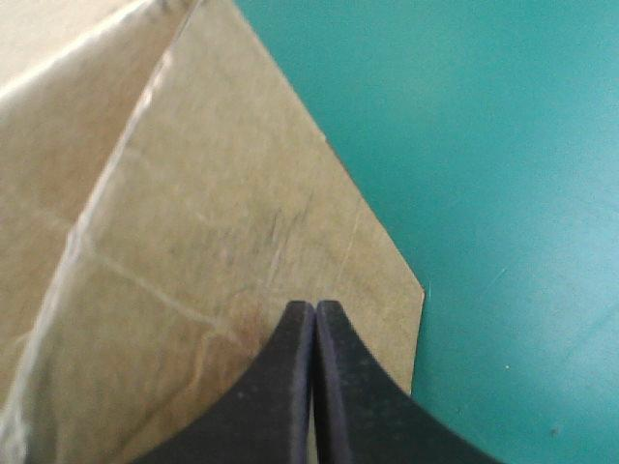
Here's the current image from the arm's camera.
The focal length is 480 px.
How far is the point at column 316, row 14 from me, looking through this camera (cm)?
Depth: 35.3 centimetres.
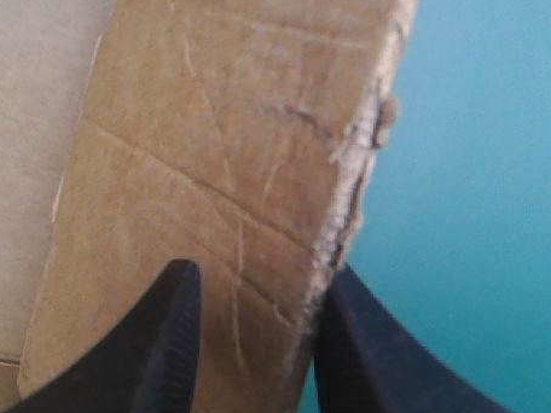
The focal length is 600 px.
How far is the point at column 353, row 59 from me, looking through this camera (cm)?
Depth: 10.5 centimetres.
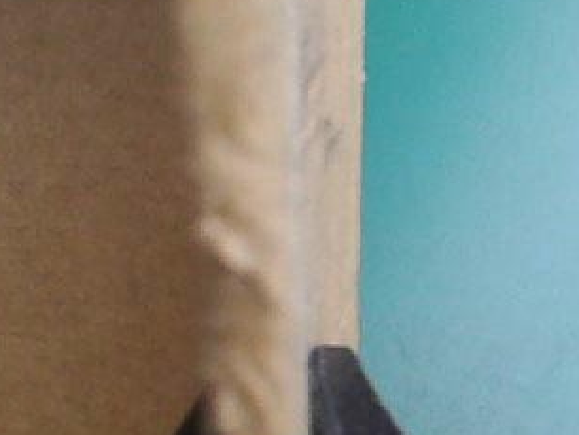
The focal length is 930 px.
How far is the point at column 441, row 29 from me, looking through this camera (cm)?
Depth: 57.0 centimetres.
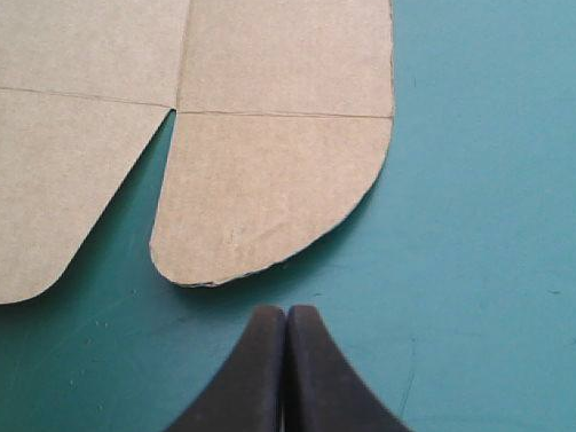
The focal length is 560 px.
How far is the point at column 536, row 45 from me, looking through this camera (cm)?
Depth: 24.5 centimetres.
